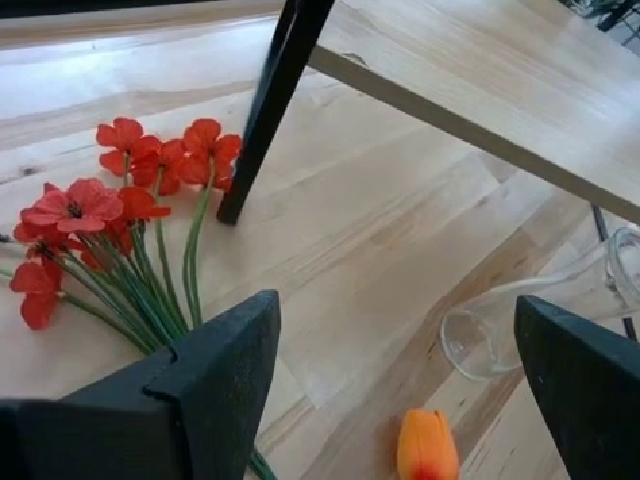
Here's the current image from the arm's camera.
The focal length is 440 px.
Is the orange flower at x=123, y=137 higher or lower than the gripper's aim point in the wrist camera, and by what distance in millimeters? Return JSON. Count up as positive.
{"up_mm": 24}

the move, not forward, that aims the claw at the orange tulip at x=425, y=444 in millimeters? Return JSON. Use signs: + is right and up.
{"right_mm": 24, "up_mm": -139}

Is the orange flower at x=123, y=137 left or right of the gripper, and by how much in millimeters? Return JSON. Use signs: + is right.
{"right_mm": -156}

